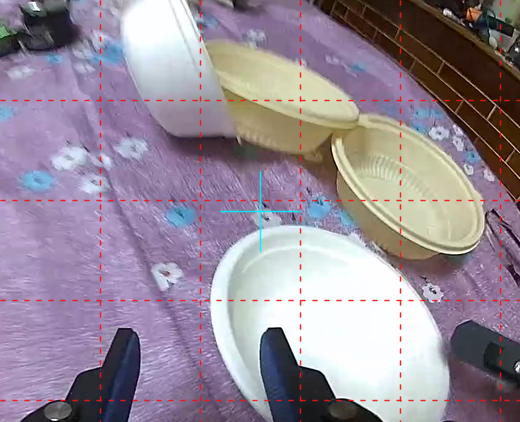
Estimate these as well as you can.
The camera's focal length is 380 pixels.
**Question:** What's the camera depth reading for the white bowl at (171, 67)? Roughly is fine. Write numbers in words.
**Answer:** Two hundred fifteen millimetres

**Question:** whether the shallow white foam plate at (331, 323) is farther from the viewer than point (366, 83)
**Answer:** No

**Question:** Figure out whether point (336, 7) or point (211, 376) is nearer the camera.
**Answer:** Point (211, 376)

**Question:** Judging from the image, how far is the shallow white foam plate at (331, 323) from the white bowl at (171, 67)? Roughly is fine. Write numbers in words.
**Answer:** One hundred seventy-seven millimetres

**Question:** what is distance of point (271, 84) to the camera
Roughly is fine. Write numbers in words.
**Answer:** Three hundred fifty-seven millimetres

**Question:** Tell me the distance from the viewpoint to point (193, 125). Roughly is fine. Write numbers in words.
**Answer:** Two hundred fifty-five millimetres

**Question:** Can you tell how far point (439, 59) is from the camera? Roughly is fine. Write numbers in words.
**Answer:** Nine hundred fifty-six millimetres

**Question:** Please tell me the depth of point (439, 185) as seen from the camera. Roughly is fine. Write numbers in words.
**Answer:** Three hundred twenty-seven millimetres

